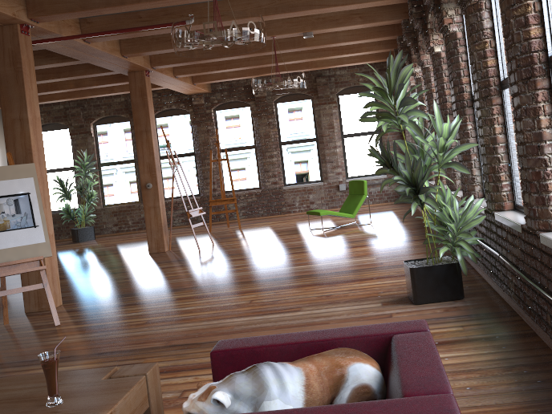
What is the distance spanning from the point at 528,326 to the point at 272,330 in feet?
6.36

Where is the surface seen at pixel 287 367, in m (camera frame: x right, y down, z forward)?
(0.04, 0.54, 2.45)

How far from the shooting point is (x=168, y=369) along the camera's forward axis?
4.91 m

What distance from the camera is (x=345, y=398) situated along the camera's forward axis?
243 cm

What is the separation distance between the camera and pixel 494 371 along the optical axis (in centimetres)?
396

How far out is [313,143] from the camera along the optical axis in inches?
659

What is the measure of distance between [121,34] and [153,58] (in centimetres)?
296

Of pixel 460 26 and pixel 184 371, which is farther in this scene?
pixel 460 26

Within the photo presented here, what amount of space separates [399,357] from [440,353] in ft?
6.99

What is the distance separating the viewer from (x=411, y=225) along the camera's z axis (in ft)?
37.8

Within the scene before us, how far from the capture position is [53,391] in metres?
2.56

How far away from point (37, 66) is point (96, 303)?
4.50 meters

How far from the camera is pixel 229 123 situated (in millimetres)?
16974

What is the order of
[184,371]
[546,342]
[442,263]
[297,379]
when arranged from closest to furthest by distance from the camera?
[297,379] < [546,342] < [184,371] < [442,263]

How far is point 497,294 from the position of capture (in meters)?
5.80

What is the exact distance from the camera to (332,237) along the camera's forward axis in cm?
1123

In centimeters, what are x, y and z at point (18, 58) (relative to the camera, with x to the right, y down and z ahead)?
(-274, -158, 767)

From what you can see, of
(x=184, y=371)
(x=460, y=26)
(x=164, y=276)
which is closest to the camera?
(x=184, y=371)

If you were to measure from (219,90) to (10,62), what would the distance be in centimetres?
922

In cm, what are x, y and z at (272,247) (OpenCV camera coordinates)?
(-5, 61, 1097)

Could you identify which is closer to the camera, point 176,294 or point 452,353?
point 452,353

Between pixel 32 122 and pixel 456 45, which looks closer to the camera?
pixel 456 45

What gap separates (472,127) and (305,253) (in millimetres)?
3528
